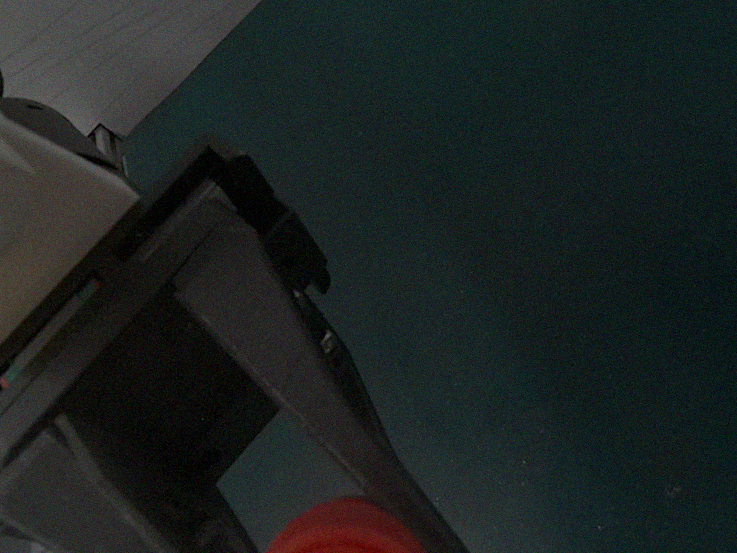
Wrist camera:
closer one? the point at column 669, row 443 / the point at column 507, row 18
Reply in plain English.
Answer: The point at column 669, row 443, it seems.
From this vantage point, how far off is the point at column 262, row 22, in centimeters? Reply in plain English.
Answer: The depth is 56.2 centimeters.
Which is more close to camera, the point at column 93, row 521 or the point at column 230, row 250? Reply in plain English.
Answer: Pretty sure it's the point at column 93, row 521.
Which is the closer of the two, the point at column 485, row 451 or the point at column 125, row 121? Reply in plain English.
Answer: The point at column 485, row 451, by the look of it.
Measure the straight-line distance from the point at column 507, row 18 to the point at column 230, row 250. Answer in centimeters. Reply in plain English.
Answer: Approximately 33.7 centimeters.
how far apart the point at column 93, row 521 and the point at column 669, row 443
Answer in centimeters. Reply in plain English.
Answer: About 23.6 centimeters, straight-line.
